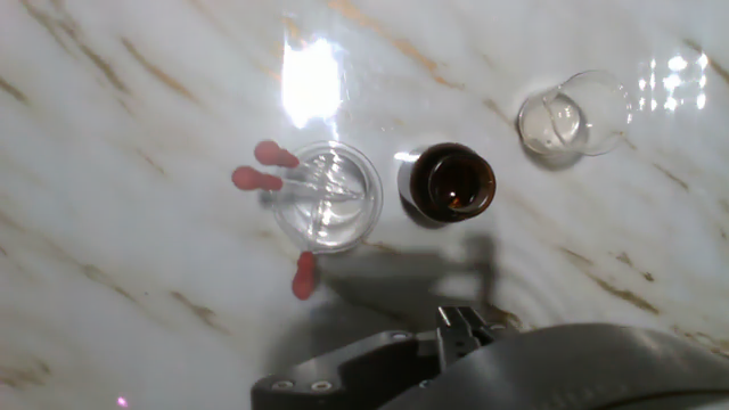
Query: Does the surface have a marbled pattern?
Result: Yes, it does.
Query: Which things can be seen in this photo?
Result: There is a clear container holding droppers with red bulbs, a dark brown glass container, an empty clear cup and part of a dark gripper on a marbled surface.
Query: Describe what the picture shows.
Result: A robot's gripper is over a marbled surface where clear and brown containers and some red-bulbed droppers are set out.
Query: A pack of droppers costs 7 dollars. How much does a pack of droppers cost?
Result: A pack of droppers costs 7 dollars.
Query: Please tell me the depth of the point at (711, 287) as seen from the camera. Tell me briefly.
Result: Somewhere near 45.5 cm.
